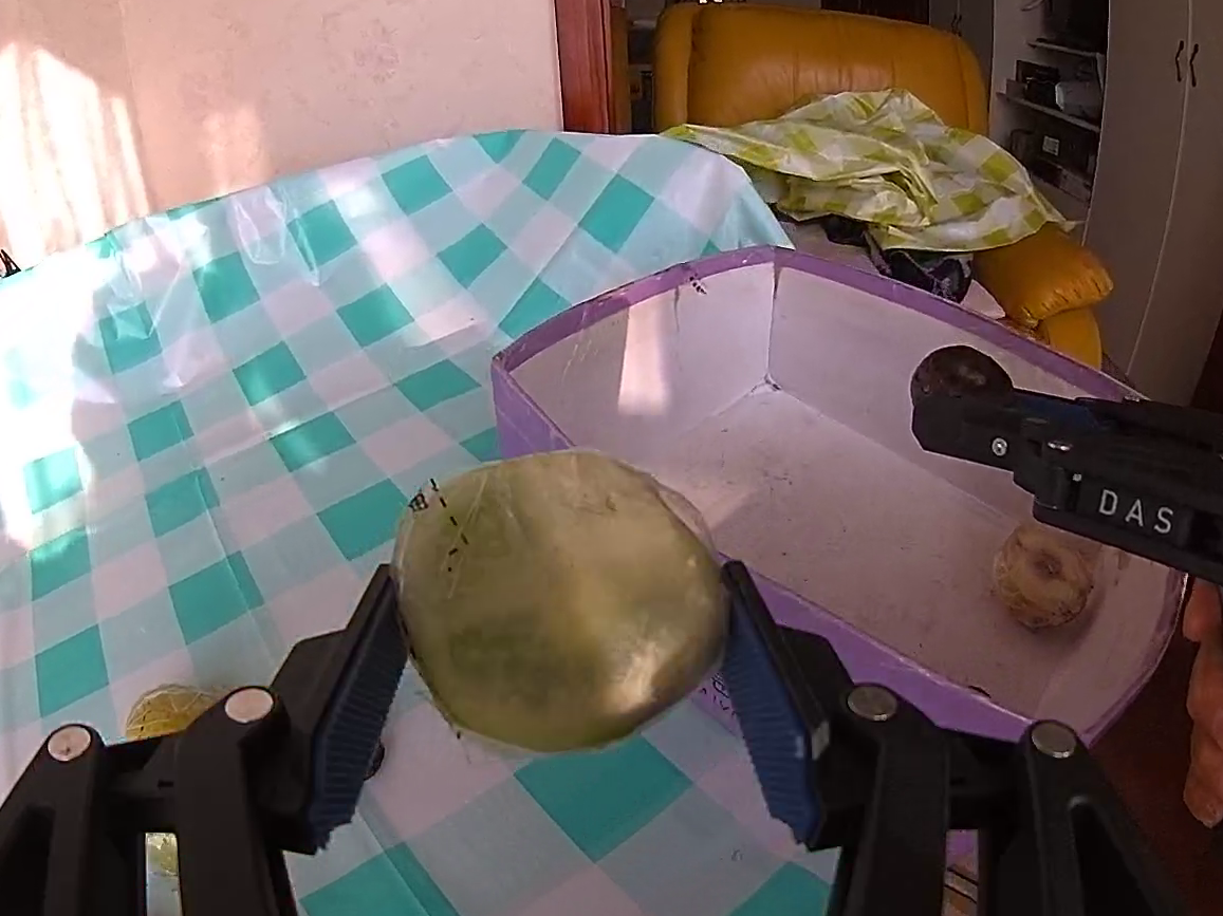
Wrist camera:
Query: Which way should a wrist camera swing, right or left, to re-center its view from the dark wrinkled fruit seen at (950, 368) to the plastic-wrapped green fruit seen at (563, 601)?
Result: left
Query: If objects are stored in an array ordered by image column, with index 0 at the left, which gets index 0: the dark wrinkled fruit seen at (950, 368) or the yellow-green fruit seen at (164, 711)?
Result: the yellow-green fruit
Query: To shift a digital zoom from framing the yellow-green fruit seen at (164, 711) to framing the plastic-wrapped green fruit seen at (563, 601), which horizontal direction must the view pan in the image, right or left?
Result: right
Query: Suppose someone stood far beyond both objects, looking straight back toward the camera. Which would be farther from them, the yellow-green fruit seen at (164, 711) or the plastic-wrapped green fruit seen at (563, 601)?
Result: the plastic-wrapped green fruit
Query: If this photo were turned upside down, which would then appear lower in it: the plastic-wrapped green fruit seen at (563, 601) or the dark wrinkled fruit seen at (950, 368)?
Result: the dark wrinkled fruit
